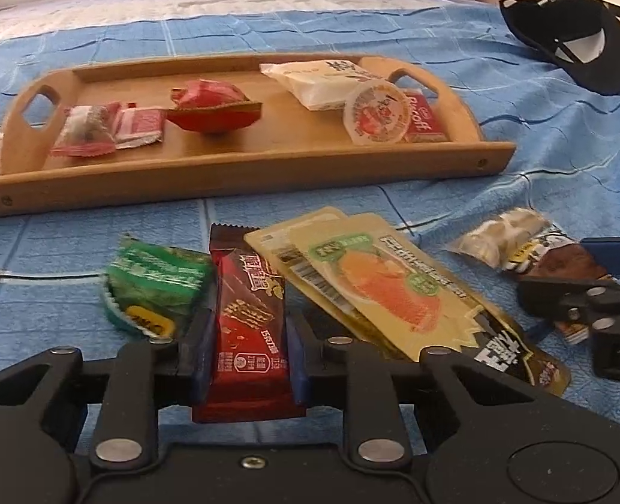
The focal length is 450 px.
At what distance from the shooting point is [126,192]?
0.242m

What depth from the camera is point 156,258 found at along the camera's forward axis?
190 millimetres

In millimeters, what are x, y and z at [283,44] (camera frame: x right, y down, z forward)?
(-32, -292, 584)

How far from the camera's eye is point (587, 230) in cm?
26.2

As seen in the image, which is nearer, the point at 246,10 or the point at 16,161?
the point at 16,161

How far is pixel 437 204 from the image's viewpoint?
10.77 inches

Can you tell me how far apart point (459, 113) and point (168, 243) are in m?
0.249

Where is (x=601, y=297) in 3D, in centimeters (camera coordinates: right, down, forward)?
(11.4, 2.0, 14.7)

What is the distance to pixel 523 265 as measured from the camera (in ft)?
0.691

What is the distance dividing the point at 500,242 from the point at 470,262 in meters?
0.019

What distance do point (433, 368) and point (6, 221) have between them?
0.246m

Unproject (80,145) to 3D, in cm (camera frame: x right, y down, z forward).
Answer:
(-15.9, -7.3, 27.5)

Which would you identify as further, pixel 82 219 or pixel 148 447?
pixel 82 219

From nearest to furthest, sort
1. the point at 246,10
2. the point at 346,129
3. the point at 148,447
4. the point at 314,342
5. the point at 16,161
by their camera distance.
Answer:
1. the point at 148,447
2. the point at 314,342
3. the point at 16,161
4. the point at 346,129
5. the point at 246,10

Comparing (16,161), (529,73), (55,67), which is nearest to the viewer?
(16,161)

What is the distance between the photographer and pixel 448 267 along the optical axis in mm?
222

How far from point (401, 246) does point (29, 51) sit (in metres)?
0.670

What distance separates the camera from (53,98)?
13.52 inches

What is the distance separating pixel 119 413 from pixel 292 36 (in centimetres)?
66.8

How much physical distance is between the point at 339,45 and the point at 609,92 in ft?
1.455

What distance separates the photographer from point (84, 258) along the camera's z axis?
207 mm

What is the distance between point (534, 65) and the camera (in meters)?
0.621

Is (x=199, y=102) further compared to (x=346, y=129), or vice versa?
(x=346, y=129)
